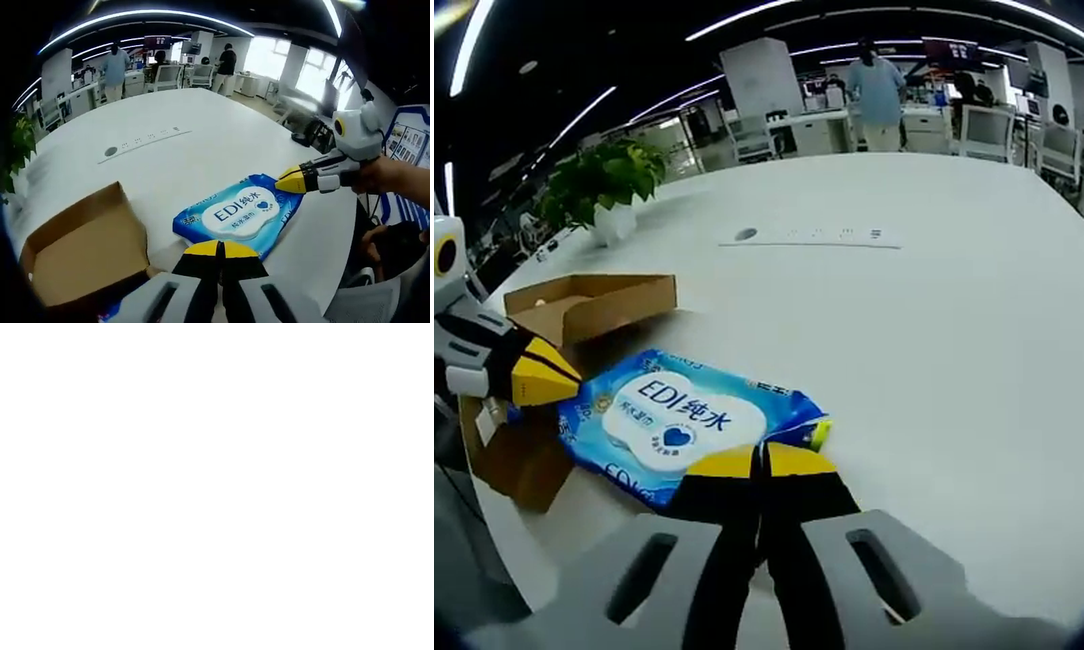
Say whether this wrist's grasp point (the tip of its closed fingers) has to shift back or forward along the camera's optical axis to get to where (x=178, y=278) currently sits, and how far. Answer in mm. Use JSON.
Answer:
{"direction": "back", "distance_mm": 72}

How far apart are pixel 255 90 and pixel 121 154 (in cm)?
462.5

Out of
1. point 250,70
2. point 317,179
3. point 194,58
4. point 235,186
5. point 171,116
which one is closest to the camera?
point 317,179

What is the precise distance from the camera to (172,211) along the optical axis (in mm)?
225

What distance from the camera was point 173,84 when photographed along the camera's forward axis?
1875 mm

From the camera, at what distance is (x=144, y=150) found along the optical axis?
320 mm

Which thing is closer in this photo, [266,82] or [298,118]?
[298,118]

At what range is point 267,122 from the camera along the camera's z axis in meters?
0.606

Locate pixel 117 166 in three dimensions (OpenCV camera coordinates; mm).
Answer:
(-244, -20, 267)

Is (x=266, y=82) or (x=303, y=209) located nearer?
(x=303, y=209)

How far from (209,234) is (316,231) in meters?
0.243

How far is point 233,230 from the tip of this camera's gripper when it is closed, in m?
0.031

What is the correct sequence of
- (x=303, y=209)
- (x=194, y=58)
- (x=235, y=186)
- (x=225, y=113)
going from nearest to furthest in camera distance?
(x=235, y=186), (x=303, y=209), (x=225, y=113), (x=194, y=58)

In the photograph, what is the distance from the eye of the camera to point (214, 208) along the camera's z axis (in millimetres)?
180

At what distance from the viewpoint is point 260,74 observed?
3614mm

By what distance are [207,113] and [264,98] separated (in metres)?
4.298

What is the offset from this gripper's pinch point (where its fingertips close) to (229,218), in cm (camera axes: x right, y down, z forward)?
(1.2, 0.2, 4.0)

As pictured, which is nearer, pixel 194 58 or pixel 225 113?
pixel 225 113

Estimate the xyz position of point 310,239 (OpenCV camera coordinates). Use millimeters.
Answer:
(179, 131, 225)

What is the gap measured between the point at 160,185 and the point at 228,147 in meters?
0.213

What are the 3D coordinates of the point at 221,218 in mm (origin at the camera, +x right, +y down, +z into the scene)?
(0, 52, 165)

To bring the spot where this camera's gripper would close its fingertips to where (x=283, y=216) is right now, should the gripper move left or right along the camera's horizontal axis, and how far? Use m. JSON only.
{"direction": "right", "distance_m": 0.081}

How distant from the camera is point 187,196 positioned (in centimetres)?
25.3

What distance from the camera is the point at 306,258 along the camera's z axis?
195 mm

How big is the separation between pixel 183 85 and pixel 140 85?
0.940m

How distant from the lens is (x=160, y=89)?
5.863ft

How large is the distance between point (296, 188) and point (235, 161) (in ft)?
0.638
